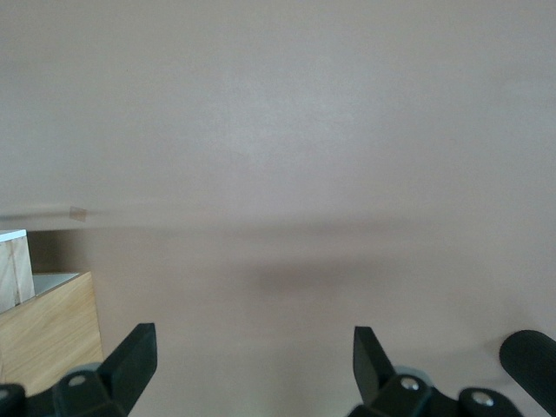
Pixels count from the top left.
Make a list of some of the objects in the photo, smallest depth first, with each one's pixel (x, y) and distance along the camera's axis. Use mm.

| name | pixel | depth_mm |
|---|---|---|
| light wooden box | [16, 285] | 464 |
| light wooden box | [56, 331] | 512 |

